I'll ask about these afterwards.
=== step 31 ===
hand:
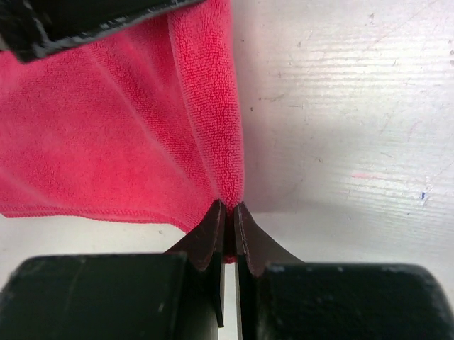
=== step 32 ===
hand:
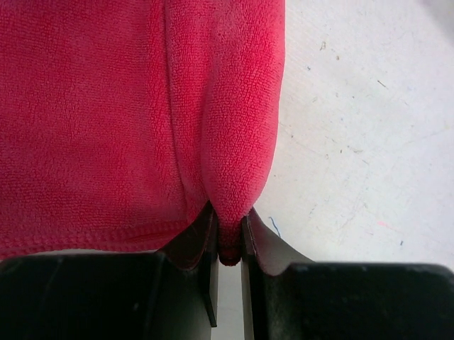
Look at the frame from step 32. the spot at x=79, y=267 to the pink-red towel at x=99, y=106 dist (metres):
0.131
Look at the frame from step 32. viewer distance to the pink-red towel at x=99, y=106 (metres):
0.145
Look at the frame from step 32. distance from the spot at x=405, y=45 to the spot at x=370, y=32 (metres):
0.040
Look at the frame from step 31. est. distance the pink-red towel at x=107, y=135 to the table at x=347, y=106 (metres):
0.170
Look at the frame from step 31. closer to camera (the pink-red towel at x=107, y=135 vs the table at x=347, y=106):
table
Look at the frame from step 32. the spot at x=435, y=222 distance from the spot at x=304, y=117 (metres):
0.184
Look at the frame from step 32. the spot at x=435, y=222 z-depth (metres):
0.267
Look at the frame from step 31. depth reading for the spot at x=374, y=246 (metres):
0.175
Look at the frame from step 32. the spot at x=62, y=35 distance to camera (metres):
0.136
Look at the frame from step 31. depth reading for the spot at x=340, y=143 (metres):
0.169
